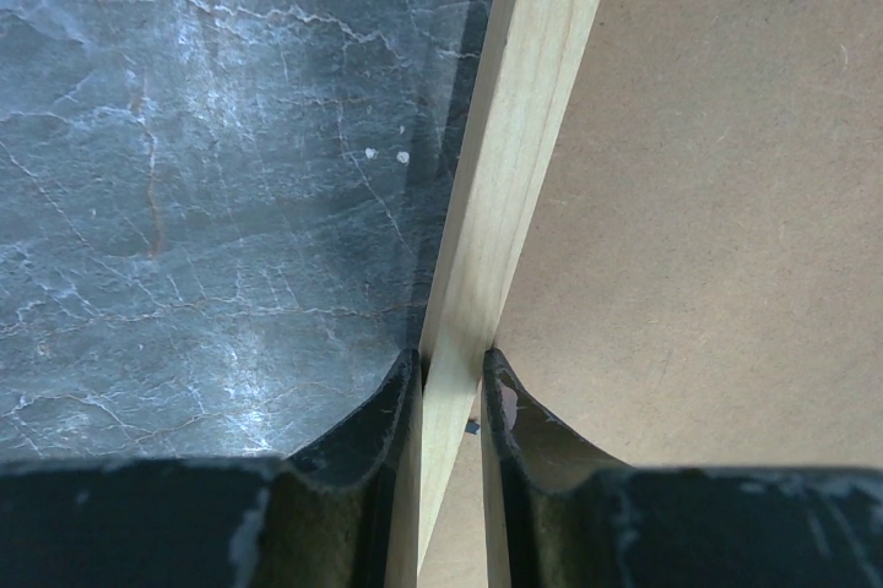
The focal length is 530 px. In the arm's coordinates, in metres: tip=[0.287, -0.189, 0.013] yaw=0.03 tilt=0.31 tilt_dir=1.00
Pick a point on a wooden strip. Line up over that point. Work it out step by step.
Wooden strip: pixel (536, 37)
Going straight down, the gripper lands at: (450, 350)
Error right in the picture ≈ 0.016 m
Error up in the picture ≈ 0.085 m
Picture right, in the arm's axes = (cos(yaw), sin(yaw)) = (cos(0.03), sin(0.03)) = (1.000, 0.030)
Picture up, in the arm's axes = (-sin(yaw), cos(yaw)) = (-0.030, 1.000)
Move = error right × picture right + error up × picture up = 0.016 × (1.000, 0.030) + 0.085 × (-0.030, 1.000) = (0.013, 0.085) m
New position = tip + move = (0.287, -0.189) + (0.013, 0.085) = (0.300, -0.104) m
Length of the move = √(0.013² + 0.085²) = 0.086 m
Lined up before the move (within 0.02 m)? 0.086 ≥ 0.02, so no
